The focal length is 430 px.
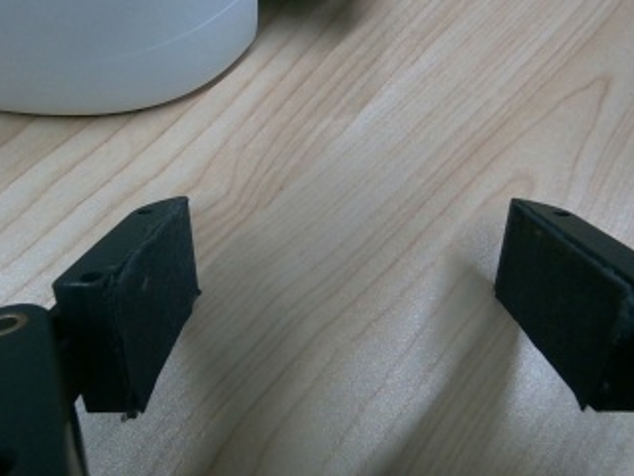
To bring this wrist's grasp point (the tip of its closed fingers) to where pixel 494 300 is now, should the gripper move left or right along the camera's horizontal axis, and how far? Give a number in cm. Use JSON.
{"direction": "right", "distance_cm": 3.3}

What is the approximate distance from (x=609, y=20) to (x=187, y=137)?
0.146m

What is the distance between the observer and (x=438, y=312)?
0.102 m

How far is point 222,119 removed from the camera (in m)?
0.126

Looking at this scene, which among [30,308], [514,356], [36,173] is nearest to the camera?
[30,308]

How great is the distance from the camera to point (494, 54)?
0.138 m

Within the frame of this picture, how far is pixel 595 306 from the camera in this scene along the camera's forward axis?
0.214 ft

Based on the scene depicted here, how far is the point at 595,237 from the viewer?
0.071m

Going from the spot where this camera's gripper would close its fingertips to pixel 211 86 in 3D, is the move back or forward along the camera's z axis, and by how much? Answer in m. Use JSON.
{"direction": "forward", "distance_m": 0.020}

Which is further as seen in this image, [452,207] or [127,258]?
[452,207]

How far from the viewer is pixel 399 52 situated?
0.138 metres

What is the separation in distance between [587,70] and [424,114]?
0.057 meters

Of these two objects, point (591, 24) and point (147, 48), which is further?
point (591, 24)

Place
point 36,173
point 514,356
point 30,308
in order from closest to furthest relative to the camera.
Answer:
point 30,308, point 514,356, point 36,173

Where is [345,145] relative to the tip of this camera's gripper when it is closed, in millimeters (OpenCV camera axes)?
(-2, -28, 11)

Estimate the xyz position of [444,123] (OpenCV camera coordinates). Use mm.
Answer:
(38, -33, 126)

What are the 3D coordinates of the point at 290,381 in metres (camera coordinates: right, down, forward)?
(-0.006, 0.032, 0.095)

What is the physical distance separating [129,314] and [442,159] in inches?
3.57

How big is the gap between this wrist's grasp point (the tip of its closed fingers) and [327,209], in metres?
0.012

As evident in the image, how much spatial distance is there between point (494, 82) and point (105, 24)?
11.0 centimetres

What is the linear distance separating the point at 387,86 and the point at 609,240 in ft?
0.267

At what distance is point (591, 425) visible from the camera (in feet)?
0.301

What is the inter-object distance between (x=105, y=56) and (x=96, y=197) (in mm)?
36

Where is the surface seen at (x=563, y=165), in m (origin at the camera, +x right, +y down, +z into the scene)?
(0.070, -0.020, 0.120)

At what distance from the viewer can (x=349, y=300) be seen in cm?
10.3

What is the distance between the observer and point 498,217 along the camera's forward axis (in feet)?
0.372
